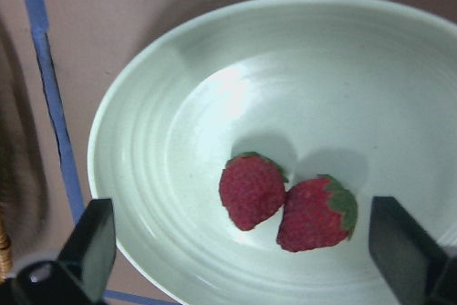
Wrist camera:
Measuring sideways from the strawberry seen at (x=319, y=215), which edge of the frame, left or right, could a ruler reach in the shortest distance?
Right
To grab the plate seen at (x=366, y=91), should the gripper move toward the right or left side of the image?
Right
